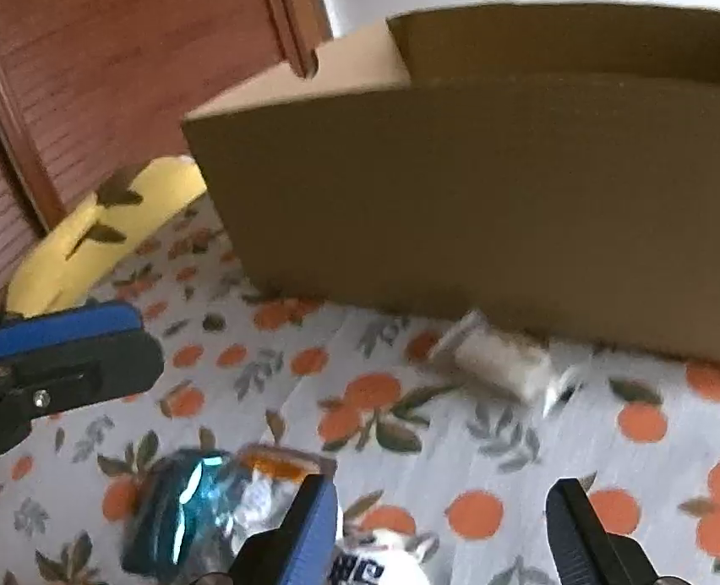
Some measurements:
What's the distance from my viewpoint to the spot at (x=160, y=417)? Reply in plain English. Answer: About 26.4 centimetres.
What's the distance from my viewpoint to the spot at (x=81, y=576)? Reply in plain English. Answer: I'd say 19.2 centimetres.
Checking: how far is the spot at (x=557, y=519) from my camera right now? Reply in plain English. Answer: That's 9.7 centimetres.
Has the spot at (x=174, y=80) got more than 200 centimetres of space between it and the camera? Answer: No.
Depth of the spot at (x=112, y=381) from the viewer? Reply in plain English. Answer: Close to 13.6 centimetres.
